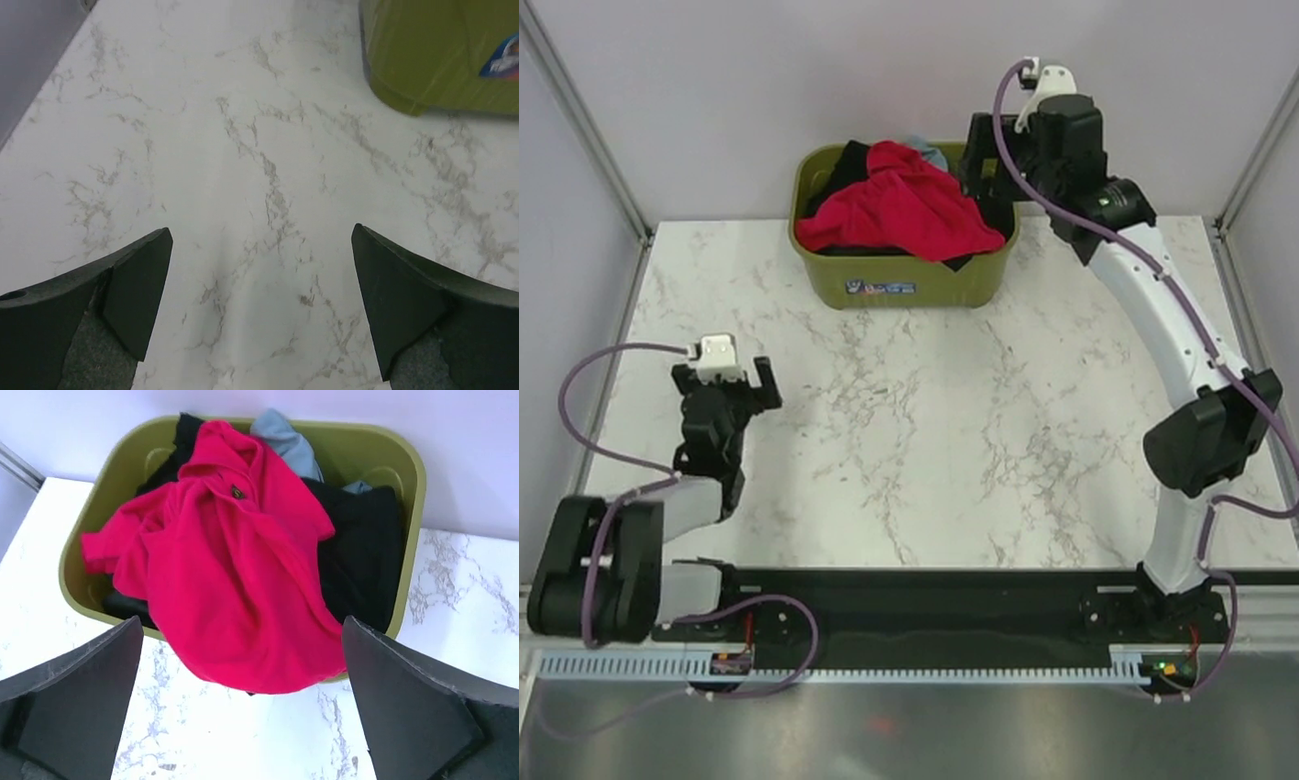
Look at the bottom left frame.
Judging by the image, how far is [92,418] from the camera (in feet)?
1.64

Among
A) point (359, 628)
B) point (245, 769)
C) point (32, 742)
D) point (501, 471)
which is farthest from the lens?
point (245, 769)

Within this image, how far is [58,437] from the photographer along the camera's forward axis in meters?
0.57

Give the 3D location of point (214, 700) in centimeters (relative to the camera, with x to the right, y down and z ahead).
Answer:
(-6.1, 15.6, 48.6)

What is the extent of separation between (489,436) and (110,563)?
41.5 cm

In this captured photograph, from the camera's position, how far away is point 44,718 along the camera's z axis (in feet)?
0.25

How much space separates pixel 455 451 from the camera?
37.6cm

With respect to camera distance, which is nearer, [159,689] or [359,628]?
[359,628]

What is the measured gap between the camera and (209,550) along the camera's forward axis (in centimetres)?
31.1

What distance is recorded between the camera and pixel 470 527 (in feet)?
1.58

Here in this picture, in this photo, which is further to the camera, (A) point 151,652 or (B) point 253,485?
(A) point 151,652

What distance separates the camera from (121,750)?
49.1 cm

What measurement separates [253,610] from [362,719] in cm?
16.8

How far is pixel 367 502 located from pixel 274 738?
12.06 inches

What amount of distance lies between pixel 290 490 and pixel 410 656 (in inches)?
11.54

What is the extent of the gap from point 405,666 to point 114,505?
1.508 feet

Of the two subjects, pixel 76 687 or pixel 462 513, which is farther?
pixel 462 513

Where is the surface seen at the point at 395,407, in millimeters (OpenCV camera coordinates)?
(131, -171, 345)

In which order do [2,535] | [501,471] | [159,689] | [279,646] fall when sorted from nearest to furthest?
1. [279,646]
2. [501,471]
3. [159,689]
4. [2,535]

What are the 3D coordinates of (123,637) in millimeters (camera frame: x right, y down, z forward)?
(-49, 19, 126)

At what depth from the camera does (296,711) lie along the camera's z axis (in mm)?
459

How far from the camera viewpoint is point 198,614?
0.962 ft

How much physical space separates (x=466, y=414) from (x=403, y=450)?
0.195 ft
